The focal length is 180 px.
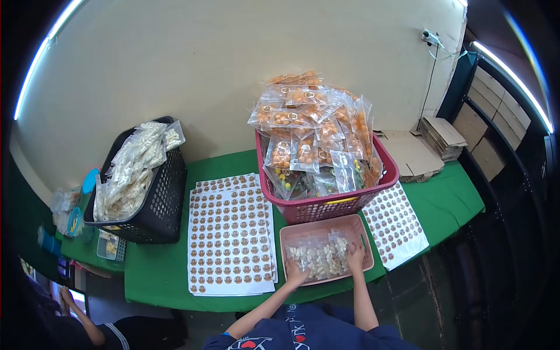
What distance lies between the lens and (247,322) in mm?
321

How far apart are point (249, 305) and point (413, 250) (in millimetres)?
745

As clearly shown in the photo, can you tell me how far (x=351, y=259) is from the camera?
0.511 metres

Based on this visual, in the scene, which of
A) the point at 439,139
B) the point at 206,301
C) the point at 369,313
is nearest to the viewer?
the point at 369,313

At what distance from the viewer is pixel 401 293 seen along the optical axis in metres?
1.064

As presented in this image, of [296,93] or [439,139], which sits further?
[439,139]

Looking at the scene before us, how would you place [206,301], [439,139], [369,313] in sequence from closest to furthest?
1. [369,313]
2. [206,301]
3. [439,139]

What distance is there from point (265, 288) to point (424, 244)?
0.760 metres

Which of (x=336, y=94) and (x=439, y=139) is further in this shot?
(x=439, y=139)

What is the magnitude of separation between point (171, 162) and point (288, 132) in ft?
1.638

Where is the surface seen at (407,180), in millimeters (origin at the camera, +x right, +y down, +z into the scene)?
(697, 16, 825)

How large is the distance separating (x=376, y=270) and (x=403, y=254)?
17.6 cm

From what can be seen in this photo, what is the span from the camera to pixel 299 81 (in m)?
0.635

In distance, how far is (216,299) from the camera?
0.521m

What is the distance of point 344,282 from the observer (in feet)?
1.828

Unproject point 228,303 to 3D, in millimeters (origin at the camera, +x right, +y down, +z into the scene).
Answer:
(-202, 464, 520)

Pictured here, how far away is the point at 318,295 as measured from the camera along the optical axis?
1.773 ft

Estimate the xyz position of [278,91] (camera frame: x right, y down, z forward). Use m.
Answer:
(-0.018, -0.337, 0.640)

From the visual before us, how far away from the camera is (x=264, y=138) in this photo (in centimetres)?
64.3

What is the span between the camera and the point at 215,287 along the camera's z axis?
1.826 ft

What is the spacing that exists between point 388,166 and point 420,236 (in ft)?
1.574

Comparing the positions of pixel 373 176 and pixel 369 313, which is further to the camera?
pixel 373 176

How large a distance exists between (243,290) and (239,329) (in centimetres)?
25.8
